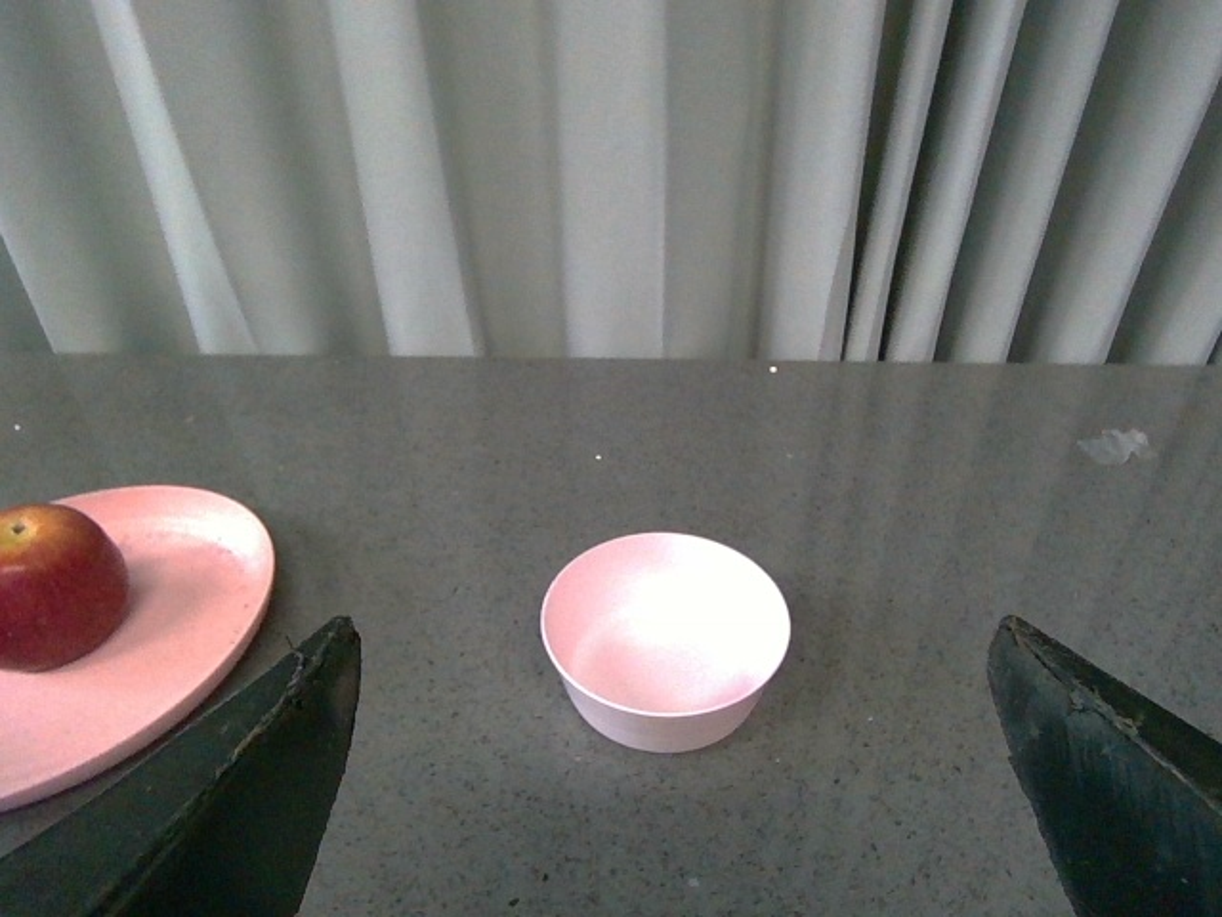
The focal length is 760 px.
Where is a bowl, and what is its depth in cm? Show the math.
Location: (665, 639)
Opposite edges: (583, 554), (746, 717)
Size in pixels = sqrt((746 - 583)**2 + (717 - 554)**2) = 231 px
Actual size ~ 11.9 cm
Distance = focal length * actual size / size in pixels = 760 * 11.9 / 231 = 39.2 cm
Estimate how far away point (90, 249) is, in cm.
71.5
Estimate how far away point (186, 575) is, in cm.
46.1
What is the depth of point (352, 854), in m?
0.32
